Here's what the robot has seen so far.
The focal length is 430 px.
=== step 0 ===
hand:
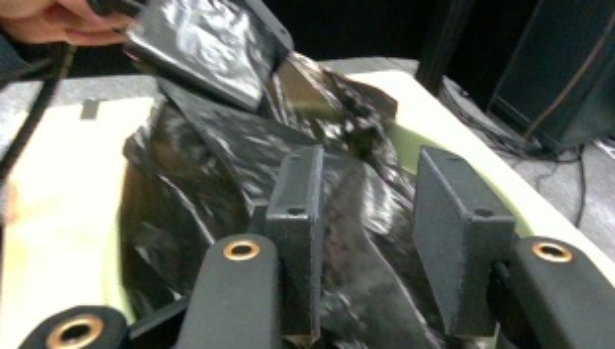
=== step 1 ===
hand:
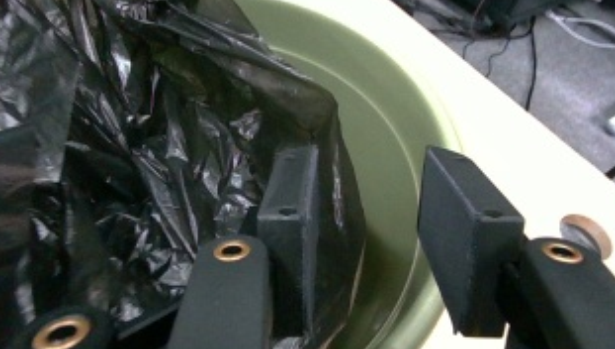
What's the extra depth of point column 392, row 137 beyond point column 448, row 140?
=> 1.6 inches.
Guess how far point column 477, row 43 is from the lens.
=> 63.8 inches.
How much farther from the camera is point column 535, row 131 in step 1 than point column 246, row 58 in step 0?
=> 10.9 inches.
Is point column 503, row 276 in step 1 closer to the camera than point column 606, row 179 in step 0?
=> Yep.
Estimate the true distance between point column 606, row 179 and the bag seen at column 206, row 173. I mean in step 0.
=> 76.4 inches.
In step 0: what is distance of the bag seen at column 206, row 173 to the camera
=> 6.2 inches.
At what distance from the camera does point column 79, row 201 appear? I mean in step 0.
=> 17.9 inches.
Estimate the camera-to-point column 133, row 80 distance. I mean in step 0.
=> 60.4 inches.
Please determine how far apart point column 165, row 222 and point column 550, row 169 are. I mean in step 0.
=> 71.4 inches.
